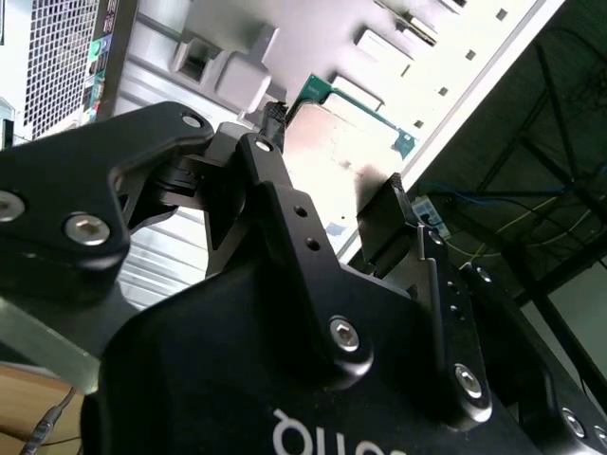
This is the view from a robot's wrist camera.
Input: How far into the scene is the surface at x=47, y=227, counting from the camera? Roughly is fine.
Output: 0.06 m
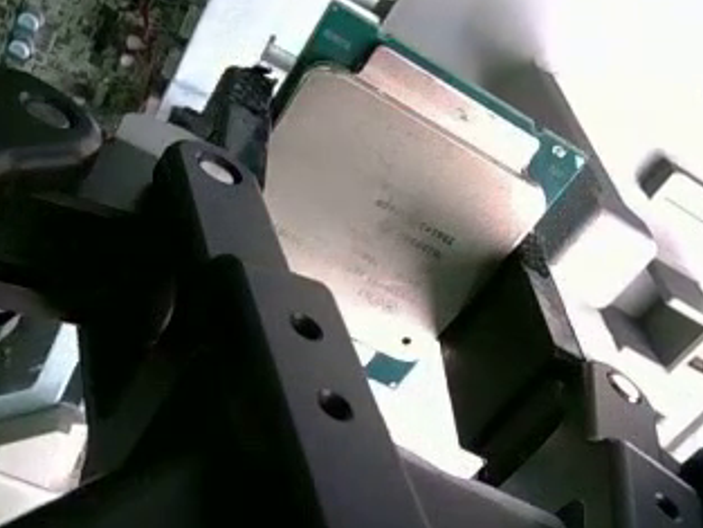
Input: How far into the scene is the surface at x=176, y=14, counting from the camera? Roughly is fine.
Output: 0.36 m
